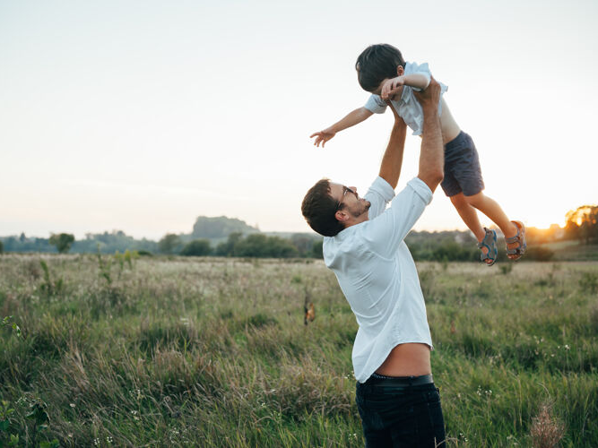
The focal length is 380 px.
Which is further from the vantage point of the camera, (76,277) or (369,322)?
(76,277)

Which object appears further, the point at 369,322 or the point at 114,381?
the point at 114,381

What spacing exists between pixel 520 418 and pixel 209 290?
7677 mm

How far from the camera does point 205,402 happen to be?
11.5 feet

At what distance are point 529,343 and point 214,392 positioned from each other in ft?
13.7

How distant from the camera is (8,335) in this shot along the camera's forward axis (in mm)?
5346

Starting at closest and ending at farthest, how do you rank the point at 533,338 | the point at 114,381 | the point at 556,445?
the point at 556,445
the point at 114,381
the point at 533,338

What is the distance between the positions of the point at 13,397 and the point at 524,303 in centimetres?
950

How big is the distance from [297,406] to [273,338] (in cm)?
179

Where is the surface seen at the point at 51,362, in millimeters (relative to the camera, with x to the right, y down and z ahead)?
(-2952, 1654, 4517)

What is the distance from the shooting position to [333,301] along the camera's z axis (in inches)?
353

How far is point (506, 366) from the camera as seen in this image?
14.9ft

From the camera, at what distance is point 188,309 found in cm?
739

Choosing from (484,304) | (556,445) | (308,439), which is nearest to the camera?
(556,445)

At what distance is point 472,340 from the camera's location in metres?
5.35

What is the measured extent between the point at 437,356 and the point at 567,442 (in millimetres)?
1938

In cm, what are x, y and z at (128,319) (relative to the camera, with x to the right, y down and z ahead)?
(-284, 160, 633)

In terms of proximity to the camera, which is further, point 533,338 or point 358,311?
point 533,338

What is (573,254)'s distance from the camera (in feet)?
209

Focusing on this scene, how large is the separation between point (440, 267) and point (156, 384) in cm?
1850

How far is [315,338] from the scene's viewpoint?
541 centimetres

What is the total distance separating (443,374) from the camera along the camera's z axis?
4113 millimetres

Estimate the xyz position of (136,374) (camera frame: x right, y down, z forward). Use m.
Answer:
(-1.69, 1.57, 3.95)
